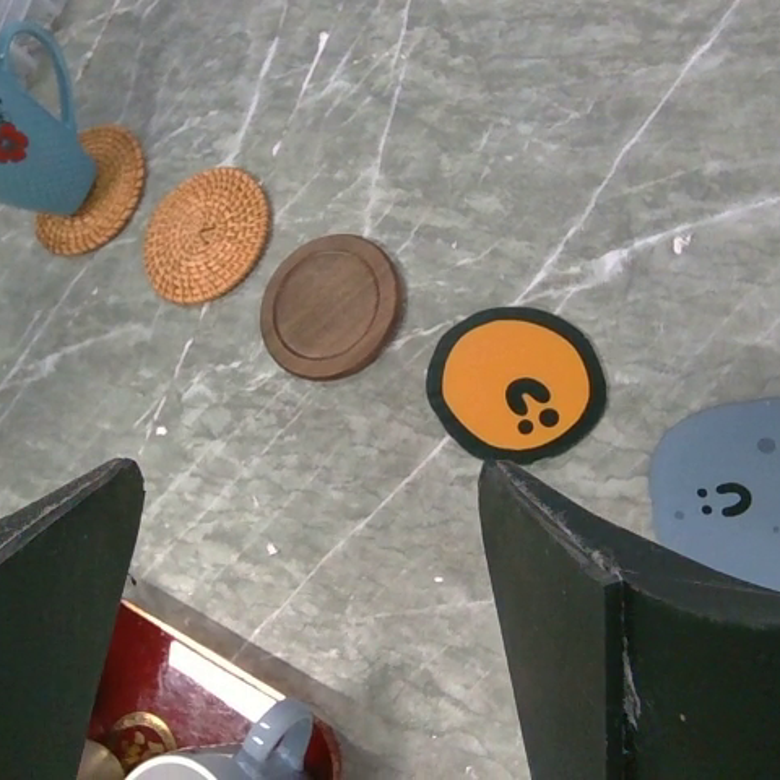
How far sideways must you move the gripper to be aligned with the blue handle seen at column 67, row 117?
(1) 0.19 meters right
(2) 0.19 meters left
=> (2) 0.19 meters left
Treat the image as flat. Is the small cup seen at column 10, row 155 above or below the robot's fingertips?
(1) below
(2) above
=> (2) above
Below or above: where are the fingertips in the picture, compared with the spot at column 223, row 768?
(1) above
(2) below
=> (1) above
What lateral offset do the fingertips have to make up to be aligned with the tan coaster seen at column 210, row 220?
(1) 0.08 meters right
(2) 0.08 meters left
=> (2) 0.08 meters left
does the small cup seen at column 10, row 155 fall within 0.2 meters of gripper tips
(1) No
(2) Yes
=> (1) No
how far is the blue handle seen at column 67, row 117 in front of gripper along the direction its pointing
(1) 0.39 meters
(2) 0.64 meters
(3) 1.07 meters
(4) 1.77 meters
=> (1) 0.39 meters
